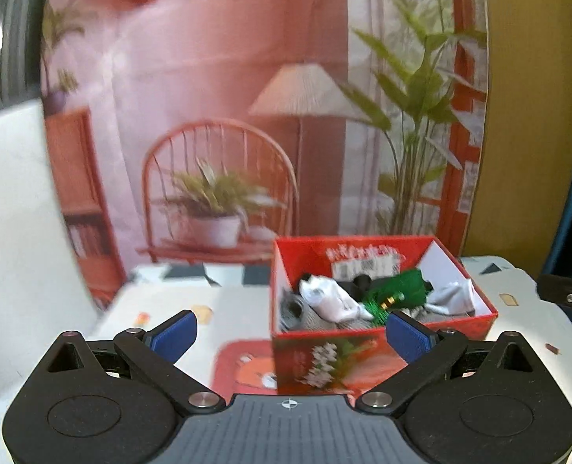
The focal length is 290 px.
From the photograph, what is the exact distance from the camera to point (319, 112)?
2.127 ft

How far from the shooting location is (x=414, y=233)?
776 millimetres

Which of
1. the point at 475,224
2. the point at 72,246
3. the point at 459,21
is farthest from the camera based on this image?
the point at 72,246

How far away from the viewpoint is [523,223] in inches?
25.22

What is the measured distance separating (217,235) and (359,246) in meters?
0.418

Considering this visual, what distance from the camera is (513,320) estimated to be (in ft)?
1.474

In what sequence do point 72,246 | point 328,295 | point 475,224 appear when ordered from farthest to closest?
point 72,246 → point 475,224 → point 328,295

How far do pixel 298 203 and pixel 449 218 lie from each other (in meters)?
0.438

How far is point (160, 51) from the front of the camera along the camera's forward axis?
0.576m

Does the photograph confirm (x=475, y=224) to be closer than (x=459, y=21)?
No

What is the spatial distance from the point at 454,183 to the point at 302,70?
1.626 ft

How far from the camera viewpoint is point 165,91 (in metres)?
0.622

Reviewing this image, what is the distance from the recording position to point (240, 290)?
59.2 cm

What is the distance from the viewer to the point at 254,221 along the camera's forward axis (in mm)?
776

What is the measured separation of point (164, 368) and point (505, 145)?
0.874m

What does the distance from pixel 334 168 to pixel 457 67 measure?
17.17 inches

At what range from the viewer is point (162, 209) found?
0.759 meters

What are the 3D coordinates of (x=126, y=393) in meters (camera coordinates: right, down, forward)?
(-0.038, 0.038, 0.054)

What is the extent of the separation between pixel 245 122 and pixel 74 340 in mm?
655

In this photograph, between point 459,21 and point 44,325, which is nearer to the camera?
point 459,21

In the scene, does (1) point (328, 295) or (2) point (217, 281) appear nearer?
(1) point (328, 295)

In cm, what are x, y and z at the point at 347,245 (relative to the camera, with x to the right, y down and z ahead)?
(11.0, 2.4, 51.7)

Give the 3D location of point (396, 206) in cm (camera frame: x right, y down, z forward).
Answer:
(29.4, -6.9, 74.8)
